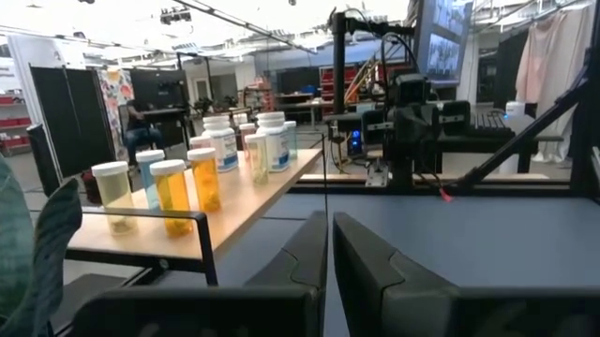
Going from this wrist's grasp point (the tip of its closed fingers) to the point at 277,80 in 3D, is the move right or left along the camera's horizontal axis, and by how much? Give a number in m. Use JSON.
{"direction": "left", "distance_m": 0.332}

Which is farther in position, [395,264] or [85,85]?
[85,85]

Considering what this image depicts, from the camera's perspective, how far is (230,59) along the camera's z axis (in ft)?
13.077

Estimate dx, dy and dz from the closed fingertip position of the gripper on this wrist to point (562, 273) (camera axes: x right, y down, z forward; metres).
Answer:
(0.273, 0.093, 0.218)

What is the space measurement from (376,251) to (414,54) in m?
0.509

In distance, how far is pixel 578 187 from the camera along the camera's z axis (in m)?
0.513

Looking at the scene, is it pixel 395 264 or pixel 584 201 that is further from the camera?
pixel 584 201

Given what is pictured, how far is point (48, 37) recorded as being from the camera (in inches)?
146.18

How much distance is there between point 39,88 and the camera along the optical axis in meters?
3.727

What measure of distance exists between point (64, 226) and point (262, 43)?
13.477ft

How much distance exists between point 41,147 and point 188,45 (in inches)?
80.25

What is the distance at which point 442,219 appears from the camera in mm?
464

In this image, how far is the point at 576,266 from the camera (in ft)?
1.100

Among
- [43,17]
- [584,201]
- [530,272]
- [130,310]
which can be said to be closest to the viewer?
[130,310]

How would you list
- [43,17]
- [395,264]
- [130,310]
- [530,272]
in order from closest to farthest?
[130,310] < [395,264] < [530,272] < [43,17]

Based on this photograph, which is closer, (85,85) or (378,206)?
(378,206)

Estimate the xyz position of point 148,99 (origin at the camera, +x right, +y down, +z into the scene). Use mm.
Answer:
(-1926, -896, 3771)

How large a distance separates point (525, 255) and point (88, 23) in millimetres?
4929

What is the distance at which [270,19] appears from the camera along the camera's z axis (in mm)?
3787

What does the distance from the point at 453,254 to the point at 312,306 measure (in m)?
0.405

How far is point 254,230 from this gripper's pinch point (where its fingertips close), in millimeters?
411

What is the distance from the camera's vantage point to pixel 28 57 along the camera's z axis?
142.56 inches

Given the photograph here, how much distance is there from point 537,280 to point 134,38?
471.7 centimetres

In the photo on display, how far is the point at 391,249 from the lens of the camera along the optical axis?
0.075 meters

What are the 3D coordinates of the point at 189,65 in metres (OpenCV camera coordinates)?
(-1.467, -1.371, 3.926)

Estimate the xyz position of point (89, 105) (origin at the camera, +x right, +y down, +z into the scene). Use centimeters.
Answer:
(-285.2, -88.4, 402.0)

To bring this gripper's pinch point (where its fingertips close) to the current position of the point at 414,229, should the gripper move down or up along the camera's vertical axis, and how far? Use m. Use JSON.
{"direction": "down", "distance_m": 0.068}
